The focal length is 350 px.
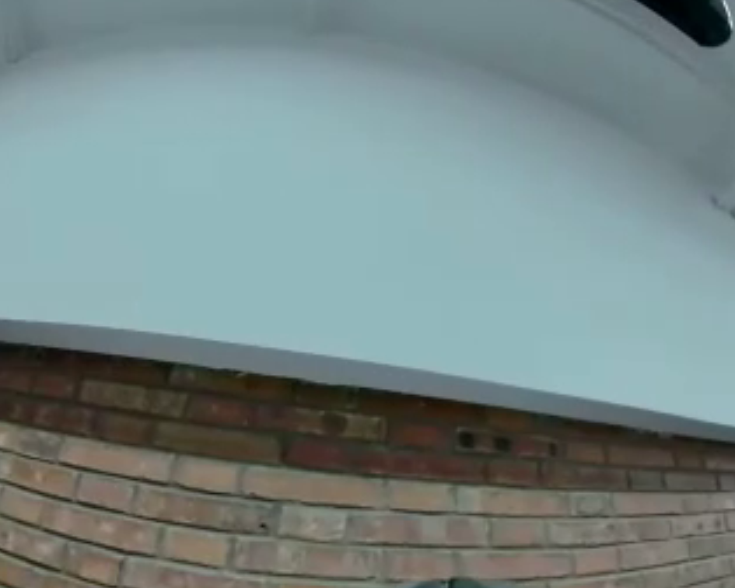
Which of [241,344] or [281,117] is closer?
[241,344]

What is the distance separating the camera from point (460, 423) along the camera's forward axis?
1.963ft

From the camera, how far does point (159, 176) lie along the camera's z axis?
0.76 meters

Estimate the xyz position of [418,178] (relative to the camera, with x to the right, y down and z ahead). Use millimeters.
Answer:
(112, -271, 843)

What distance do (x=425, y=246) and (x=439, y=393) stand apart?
285 mm

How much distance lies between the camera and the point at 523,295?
0.64 meters

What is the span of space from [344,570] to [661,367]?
75.2 centimetres

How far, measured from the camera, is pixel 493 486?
523 millimetres

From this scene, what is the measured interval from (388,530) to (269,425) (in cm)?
26.5

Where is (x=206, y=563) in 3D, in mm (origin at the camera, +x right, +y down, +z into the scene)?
(-263, 373, 414)

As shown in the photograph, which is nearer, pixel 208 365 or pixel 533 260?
pixel 208 365

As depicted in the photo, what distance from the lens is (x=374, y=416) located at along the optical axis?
1.948ft

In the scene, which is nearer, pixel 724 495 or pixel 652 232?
pixel 724 495

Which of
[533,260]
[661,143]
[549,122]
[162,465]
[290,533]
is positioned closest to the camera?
[290,533]

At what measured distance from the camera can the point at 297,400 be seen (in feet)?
1.98

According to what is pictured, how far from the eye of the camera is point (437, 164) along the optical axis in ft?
2.96

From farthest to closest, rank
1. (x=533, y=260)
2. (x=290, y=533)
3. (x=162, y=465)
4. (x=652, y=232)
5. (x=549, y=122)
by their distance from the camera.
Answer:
1. (x=549, y=122)
2. (x=652, y=232)
3. (x=533, y=260)
4. (x=162, y=465)
5. (x=290, y=533)

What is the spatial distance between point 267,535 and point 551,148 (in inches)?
54.18

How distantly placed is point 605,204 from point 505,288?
64.7cm

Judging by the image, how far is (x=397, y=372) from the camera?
52.5cm

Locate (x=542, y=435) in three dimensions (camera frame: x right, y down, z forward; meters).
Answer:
(0.344, 0.266, 0.596)

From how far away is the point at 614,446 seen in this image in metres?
0.59

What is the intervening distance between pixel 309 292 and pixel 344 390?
0.18 meters
